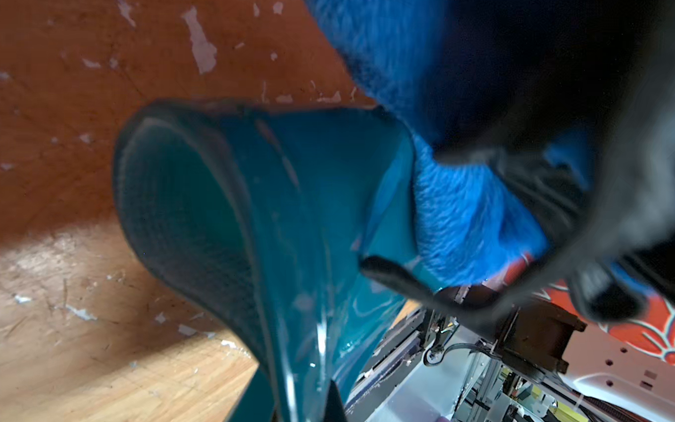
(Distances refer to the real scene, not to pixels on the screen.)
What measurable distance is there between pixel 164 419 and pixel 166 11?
0.168 m

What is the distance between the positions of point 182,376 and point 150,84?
127mm

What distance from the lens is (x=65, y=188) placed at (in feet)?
0.316

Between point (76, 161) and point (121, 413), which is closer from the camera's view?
point (76, 161)

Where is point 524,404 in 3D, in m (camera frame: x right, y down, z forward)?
(0.647, 0.633, 1.237)

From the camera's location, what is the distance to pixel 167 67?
4.24 inches

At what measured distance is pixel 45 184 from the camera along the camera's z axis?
0.301 ft

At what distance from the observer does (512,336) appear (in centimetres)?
42.8

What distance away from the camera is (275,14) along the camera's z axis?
13.3 cm

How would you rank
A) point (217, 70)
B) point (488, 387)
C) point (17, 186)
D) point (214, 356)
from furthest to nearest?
point (488, 387) → point (214, 356) → point (217, 70) → point (17, 186)

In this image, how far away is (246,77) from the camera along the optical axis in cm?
13.2

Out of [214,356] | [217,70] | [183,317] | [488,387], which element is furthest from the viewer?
[488,387]

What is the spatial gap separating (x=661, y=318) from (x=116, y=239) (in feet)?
2.688

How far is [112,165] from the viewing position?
95mm

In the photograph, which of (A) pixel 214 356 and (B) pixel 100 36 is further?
(A) pixel 214 356

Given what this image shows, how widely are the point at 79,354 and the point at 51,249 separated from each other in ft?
0.139

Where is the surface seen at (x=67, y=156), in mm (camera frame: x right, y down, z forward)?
(-82, -16, 94)

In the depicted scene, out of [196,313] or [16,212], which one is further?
[196,313]

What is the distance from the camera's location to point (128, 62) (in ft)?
0.323

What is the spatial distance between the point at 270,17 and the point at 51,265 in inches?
4.53

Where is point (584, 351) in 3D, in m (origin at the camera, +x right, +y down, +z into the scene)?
(0.265, 0.143, 0.389)

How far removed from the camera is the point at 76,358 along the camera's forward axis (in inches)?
4.52
